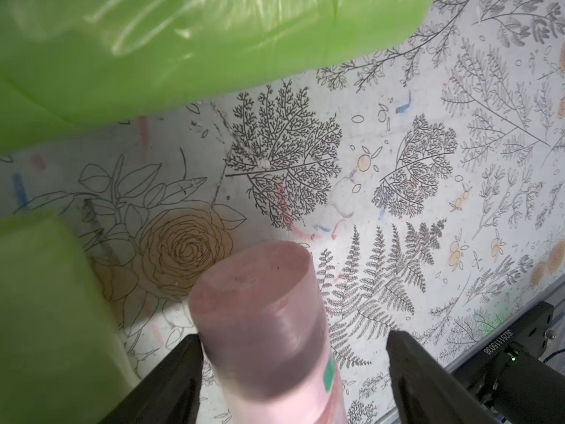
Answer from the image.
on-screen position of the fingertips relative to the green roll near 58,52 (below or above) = Below.
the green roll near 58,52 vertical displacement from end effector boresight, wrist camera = Up by 9 centimetres.
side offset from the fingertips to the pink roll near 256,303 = Left by 1 centimetre.
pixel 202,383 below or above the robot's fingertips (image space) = Below.
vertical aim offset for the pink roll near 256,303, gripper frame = Up by 2 centimetres.
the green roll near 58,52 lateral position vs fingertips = Left by 4 centimetres.
